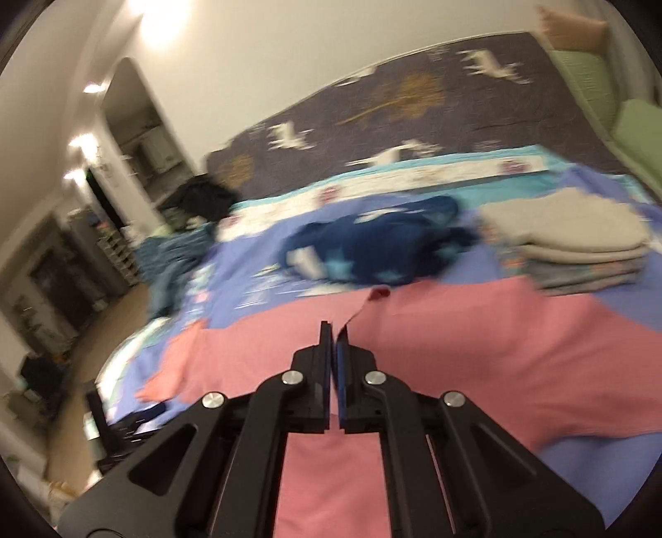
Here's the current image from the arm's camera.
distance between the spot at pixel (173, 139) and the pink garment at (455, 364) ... 169.6 in.
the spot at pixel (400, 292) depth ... 11.9 in.
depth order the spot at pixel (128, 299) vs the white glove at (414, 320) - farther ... White glove not found.
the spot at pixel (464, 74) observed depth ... 26.7 in.
